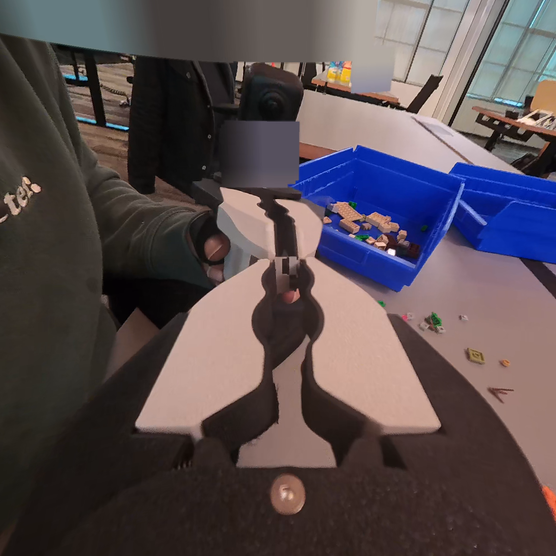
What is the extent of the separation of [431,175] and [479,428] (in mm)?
590

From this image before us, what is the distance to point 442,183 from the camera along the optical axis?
547 millimetres

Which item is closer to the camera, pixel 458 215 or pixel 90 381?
pixel 90 381

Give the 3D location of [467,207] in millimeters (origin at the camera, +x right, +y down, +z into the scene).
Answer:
(367, -135, 567)

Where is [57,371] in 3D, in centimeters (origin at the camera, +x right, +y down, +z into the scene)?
(-14.4, 6.1, 20.2)

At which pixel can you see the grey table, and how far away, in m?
(473,396), 0.068 m

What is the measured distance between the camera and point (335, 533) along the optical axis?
0.144 ft

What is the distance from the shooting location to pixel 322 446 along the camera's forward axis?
0.226 meters

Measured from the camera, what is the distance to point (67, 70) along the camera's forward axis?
368.8 cm

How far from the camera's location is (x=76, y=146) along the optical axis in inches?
12.25

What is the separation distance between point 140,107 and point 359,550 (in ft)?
4.307

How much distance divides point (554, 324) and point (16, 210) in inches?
22.97

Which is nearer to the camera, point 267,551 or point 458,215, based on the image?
point 267,551

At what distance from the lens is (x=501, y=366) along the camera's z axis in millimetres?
322

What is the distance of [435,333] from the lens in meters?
0.347

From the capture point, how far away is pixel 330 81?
8.284 feet

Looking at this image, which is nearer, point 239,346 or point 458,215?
point 239,346

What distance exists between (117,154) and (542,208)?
9.296ft
